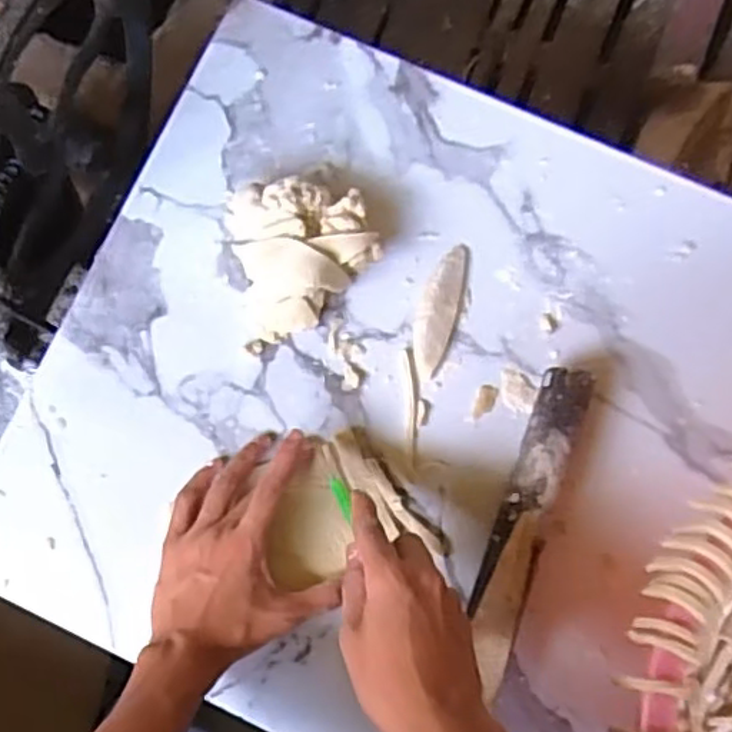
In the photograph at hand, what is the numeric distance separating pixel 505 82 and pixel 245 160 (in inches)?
23.47

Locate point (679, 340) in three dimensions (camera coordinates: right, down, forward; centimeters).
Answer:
(22.2, -1.0, 65.1)

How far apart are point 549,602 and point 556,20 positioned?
86.2 centimetres

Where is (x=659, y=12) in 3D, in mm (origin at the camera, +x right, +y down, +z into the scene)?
(345, -414, 1180)

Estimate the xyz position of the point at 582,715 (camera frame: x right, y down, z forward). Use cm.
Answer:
(14.7, 24.1, 55.0)

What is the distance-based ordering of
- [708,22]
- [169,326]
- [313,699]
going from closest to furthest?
[313,699] < [169,326] < [708,22]

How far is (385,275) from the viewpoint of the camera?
0.639 meters

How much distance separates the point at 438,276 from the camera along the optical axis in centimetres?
62.8

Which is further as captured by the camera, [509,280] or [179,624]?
[509,280]

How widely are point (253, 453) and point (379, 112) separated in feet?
0.935

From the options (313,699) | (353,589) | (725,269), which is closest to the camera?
(353,589)

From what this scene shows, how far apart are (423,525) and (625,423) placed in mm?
160

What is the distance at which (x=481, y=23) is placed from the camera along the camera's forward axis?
1.187 m

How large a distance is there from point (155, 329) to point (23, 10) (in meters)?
0.211

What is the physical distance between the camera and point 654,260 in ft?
2.182

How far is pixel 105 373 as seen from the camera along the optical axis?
1.937ft

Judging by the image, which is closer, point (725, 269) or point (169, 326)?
point (169, 326)

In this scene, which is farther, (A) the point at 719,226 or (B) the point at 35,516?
(A) the point at 719,226

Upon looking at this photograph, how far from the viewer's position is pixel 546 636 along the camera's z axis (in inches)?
22.50

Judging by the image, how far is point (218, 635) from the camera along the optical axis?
0.498m

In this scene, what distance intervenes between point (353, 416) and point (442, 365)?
0.075 metres

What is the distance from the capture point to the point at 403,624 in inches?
17.21

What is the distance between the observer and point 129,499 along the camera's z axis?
1.853 ft
